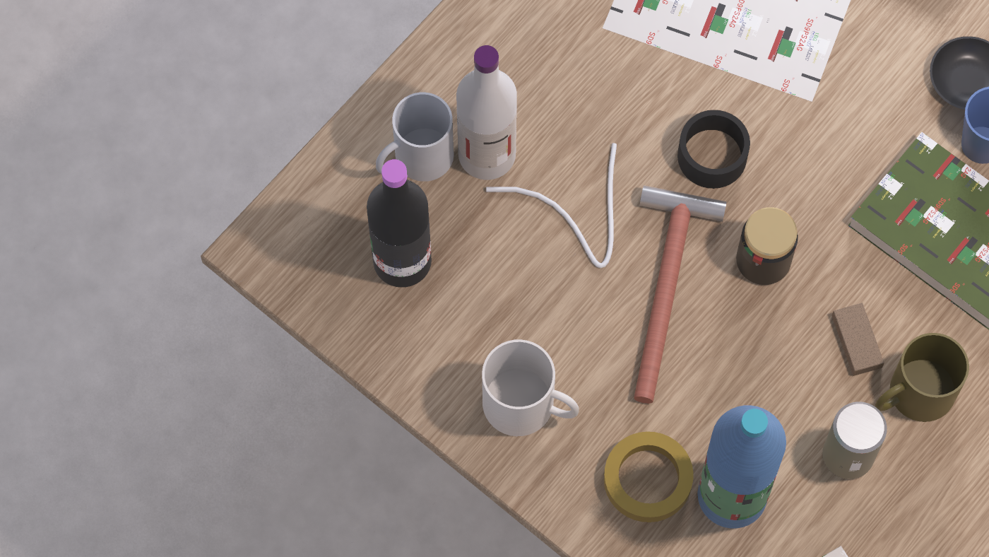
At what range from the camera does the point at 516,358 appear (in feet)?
11.174

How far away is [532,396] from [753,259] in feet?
1.083

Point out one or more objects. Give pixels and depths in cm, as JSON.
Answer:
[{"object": "can", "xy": [854, 440], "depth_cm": 329.6}, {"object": "mug", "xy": [422, 136], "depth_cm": 356.3}]

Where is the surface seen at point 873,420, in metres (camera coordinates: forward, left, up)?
(3.304, -0.463, -0.173)

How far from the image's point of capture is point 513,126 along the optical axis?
3435 millimetres

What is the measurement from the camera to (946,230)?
348.8 centimetres

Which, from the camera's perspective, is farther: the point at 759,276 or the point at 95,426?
the point at 95,426

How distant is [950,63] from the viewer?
11.805ft

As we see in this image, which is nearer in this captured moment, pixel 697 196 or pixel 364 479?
pixel 697 196

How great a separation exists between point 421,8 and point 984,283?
4.767ft

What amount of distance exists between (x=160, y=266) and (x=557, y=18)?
1092 mm

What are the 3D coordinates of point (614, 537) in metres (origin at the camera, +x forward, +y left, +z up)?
(3.379, -0.150, -0.324)

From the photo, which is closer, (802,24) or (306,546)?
(802,24)

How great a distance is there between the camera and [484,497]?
431.6 cm

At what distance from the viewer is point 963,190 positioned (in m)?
3.508

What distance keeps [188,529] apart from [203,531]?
2.3 cm

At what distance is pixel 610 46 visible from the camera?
361.3 centimetres

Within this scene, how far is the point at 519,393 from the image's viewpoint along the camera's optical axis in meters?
3.440
